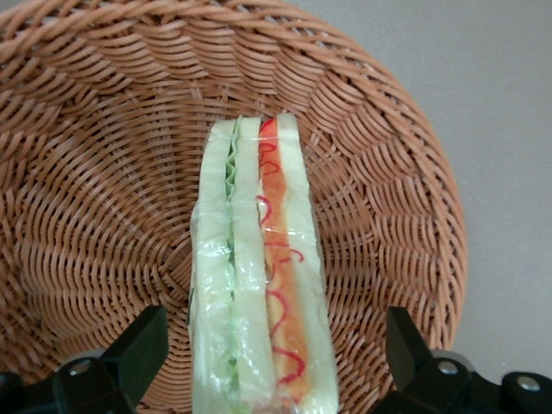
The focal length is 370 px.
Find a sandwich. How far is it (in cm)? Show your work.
Position in the image: (258, 284)
Edge pixels: (192, 271), (322, 265)
Size in the image = √((322 - 192)² + (271 - 265)²) = 130 px
True size ≈ 5.3 cm
Depth = focal length · true size / size in the image = 370 · 5.3 / 130 = 15.1 cm
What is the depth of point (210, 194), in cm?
17.1
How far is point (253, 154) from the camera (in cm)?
18.5
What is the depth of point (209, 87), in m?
0.207
